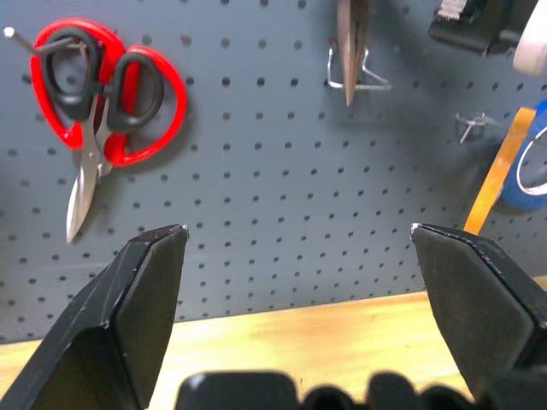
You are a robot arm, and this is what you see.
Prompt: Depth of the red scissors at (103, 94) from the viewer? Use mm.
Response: 197 mm

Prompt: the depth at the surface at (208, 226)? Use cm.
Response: 29.7 cm

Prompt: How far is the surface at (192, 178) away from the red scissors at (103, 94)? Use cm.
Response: 8.9 cm

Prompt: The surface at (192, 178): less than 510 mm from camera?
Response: Yes

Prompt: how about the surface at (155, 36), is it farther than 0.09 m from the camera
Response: Yes

